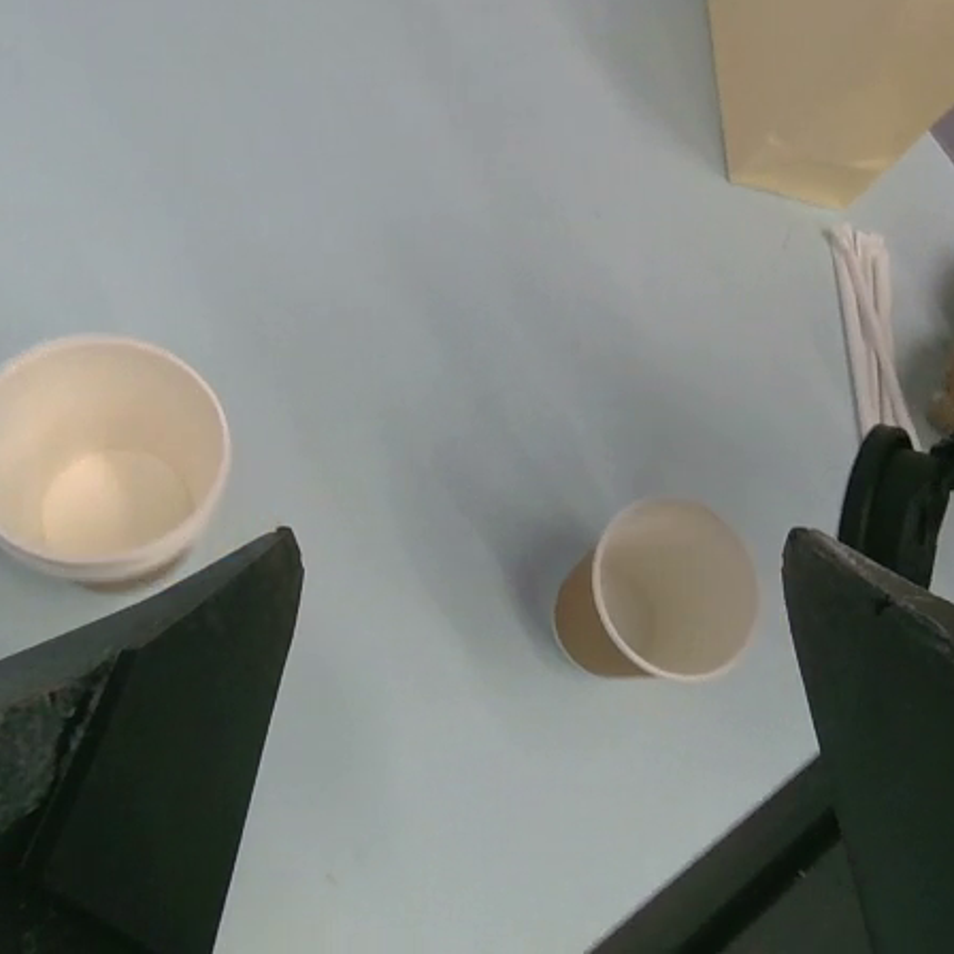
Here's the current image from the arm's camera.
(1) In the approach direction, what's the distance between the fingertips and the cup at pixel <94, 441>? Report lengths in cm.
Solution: ~15.7 centimetres
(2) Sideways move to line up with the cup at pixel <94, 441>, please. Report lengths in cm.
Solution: left 20.0 centimetres
